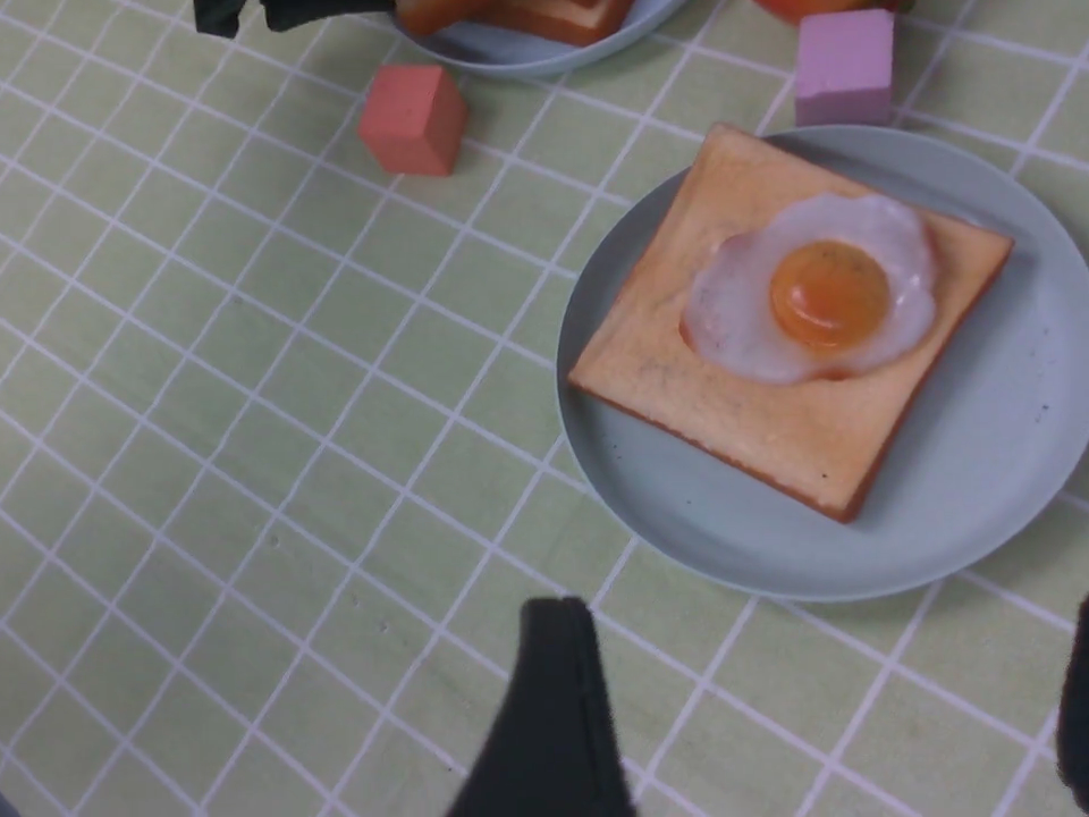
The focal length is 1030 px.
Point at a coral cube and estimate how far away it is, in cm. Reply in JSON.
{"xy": [412, 123], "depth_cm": 46.5}
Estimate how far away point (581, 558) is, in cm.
40.4
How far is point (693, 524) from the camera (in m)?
0.388
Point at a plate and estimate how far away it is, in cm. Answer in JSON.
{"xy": [996, 429], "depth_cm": 35.9}
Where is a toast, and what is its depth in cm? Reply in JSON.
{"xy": [804, 435], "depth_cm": 36.6}
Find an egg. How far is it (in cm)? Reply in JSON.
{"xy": [810, 298], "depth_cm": 36.1}
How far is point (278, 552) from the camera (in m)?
0.458
